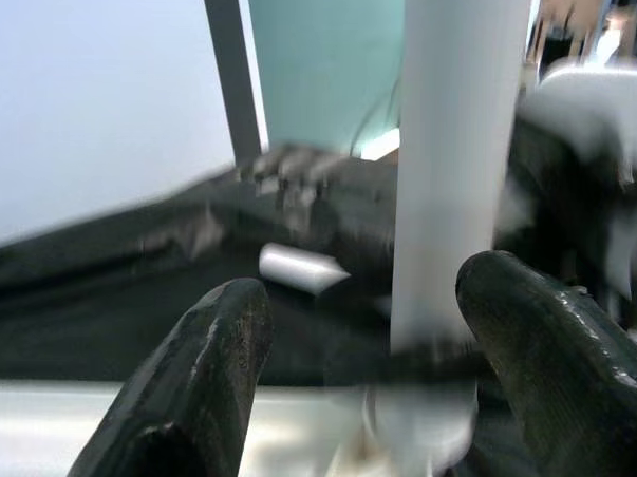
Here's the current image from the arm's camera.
<question>depth of point [512, 94]
(in inches)</question>
<answer>5.0 inches</answer>
<question>How far apart, point to point, are point [512, 94] and point [300, 450]? (in inches)</question>
<answer>7.2 inches</answer>
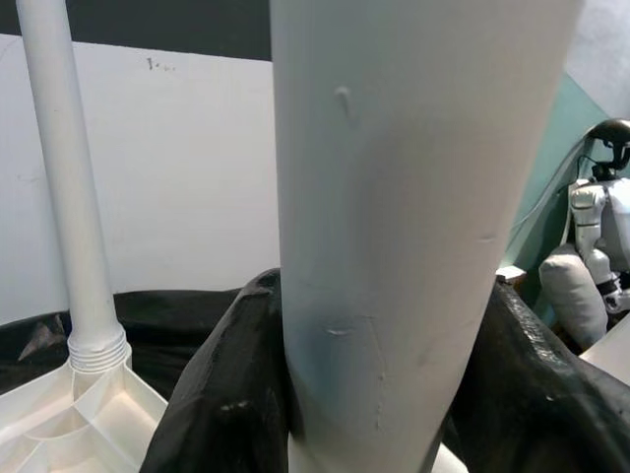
<question>depth of point [419, 378]
(in inches)</question>
<answer>2.4 inches</answer>
<question>How far apart, point to point, are point [419, 378] and point [291, 352]? (in inches)</question>
<answer>0.8 inches</answer>
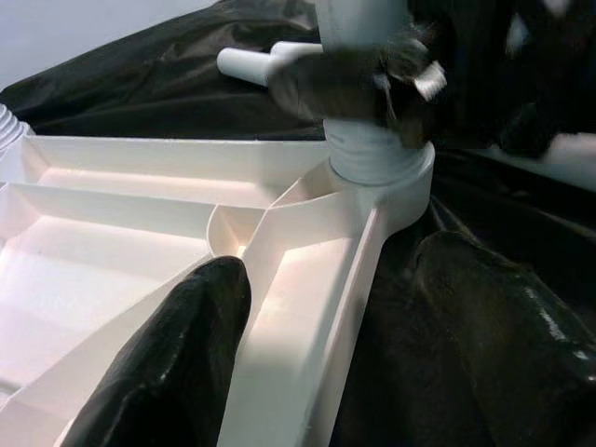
<question>depth of point [91, 293]
(in inches)</question>
<answer>7.8 inches</answer>
<question>How far apart, point to point, are point [215, 323] and point [54, 93]? (in inches)</question>
<answer>15.2 inches</answer>
